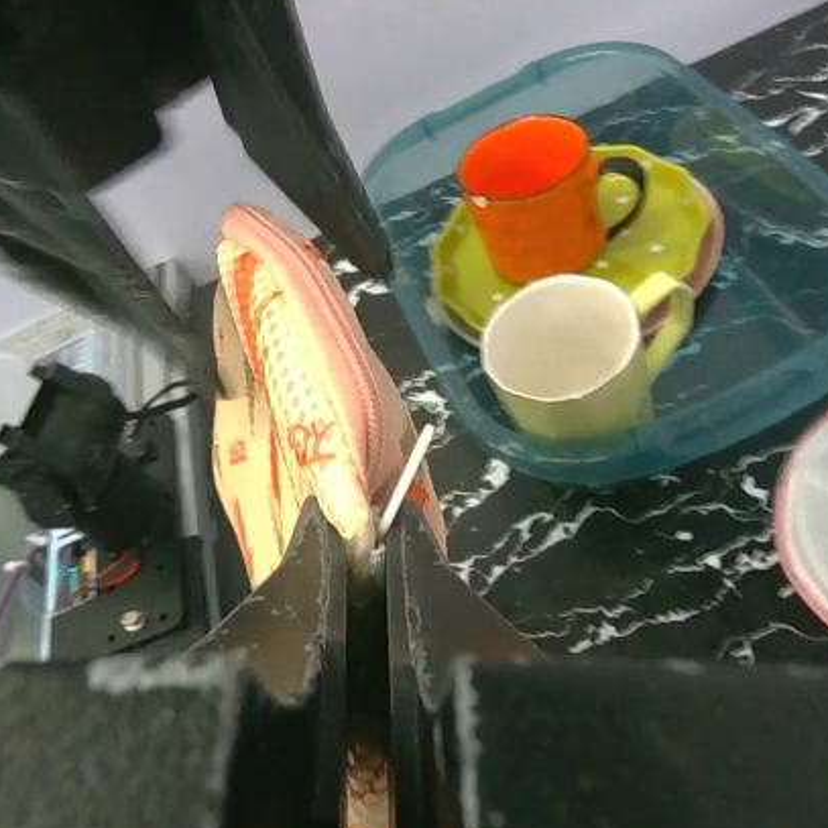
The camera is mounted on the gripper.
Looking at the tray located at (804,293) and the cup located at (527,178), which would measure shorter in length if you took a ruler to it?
cup
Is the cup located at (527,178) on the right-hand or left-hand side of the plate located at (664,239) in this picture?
left
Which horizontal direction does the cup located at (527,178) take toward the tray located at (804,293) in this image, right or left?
right
